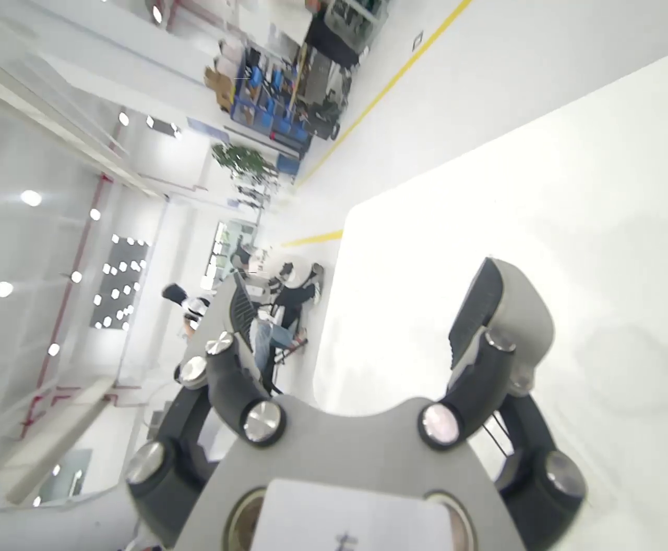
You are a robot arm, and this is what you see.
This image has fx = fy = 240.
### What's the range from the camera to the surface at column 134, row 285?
Around 5.23 meters

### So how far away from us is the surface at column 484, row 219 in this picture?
Around 0.33 meters

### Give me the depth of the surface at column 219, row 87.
Around 4.02 meters

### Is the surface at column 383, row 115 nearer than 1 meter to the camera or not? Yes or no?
No

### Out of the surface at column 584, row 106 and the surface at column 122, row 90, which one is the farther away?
The surface at column 122, row 90

